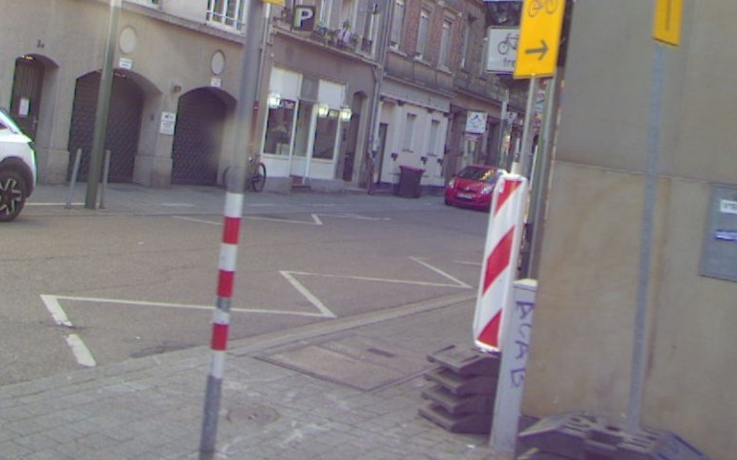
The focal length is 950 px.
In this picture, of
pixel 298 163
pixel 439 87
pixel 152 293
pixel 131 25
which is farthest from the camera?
pixel 439 87

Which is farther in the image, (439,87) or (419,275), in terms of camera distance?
(439,87)

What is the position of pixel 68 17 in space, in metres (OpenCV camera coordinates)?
(-5.66, -3.86, 17.47)

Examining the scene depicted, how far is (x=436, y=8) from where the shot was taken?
113 ft

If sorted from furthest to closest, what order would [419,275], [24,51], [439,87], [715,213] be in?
[439,87]
[24,51]
[419,275]
[715,213]

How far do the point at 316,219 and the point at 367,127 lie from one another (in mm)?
10937

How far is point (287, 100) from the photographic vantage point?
84.1 ft

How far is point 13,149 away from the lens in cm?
1241

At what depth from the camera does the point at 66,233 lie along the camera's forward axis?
1193cm

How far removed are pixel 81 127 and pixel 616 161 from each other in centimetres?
1613

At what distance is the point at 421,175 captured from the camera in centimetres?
3339

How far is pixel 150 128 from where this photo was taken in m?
20.7

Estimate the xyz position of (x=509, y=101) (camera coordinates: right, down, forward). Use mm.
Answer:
(6694, -5942, 44735)

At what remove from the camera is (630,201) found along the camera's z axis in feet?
15.6

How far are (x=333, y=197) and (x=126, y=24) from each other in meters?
9.27

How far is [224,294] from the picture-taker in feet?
29.6

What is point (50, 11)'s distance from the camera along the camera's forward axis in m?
17.0

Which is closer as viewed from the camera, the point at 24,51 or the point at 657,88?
the point at 657,88

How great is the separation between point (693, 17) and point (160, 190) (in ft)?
55.2

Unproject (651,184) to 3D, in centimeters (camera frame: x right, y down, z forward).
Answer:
(139, -22, 469)

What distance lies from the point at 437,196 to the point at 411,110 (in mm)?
3867

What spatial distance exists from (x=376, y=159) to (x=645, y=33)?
27094 mm

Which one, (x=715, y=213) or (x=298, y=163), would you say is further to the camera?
(x=298, y=163)
